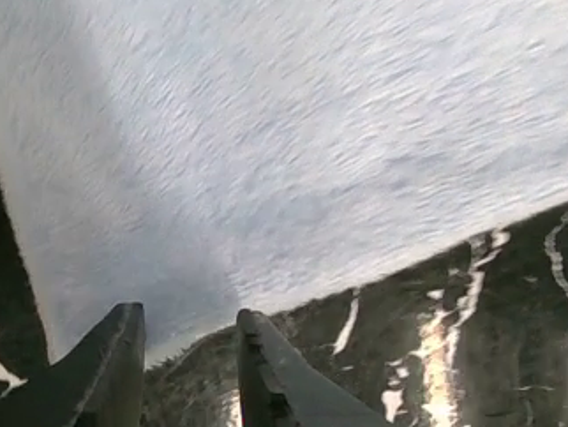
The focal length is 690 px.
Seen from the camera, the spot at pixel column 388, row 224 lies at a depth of 20.0 centimeters.
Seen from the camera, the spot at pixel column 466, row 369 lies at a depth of 24.5 centimeters.
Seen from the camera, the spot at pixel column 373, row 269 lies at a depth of 20.7 centimeters.
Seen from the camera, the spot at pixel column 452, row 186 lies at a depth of 20.1 centimeters.
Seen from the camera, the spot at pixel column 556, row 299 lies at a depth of 24.8 centimeters.
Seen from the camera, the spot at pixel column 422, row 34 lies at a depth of 18.4 centimeters.
